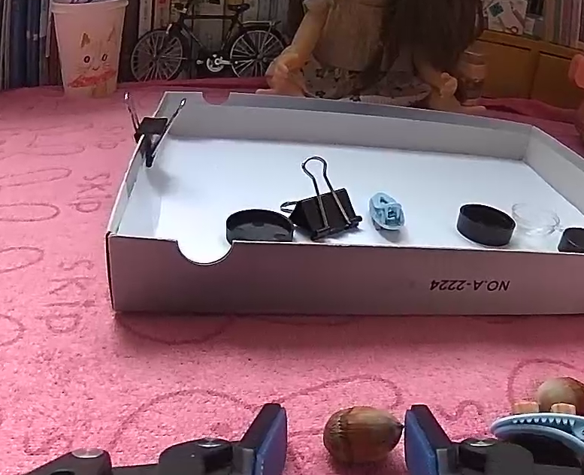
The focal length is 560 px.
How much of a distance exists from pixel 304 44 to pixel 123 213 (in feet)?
1.14

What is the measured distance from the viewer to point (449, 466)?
0.10 meters

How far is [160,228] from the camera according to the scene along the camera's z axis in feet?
0.90

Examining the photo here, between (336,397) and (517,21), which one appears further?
(517,21)

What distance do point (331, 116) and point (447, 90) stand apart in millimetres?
143

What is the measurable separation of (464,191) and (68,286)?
0.859 ft

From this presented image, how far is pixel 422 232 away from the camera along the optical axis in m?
0.31

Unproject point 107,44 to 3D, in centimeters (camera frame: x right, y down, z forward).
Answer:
(-17.7, -18.5, 49.4)

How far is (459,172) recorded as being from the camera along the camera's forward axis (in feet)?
1.32

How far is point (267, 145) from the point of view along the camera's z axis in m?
0.41

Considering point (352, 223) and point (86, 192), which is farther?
point (86, 192)

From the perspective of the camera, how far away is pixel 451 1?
47.4 centimetres

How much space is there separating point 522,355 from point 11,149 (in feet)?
1.20

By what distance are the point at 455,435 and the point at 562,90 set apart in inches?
23.57

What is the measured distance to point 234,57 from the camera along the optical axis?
0.58m

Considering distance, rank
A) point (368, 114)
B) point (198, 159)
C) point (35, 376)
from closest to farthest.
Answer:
point (35, 376), point (198, 159), point (368, 114)

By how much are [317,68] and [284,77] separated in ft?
0.26

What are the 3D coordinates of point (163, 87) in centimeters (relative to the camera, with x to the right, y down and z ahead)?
(-13.3, -15.4, 55.0)

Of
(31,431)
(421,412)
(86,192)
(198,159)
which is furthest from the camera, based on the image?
(198,159)

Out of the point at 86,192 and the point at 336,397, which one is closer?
the point at 336,397

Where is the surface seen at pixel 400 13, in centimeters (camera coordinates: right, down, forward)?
(9.7, -21.0, 48.7)

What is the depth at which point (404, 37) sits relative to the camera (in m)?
0.50

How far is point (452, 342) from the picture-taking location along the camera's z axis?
221 millimetres
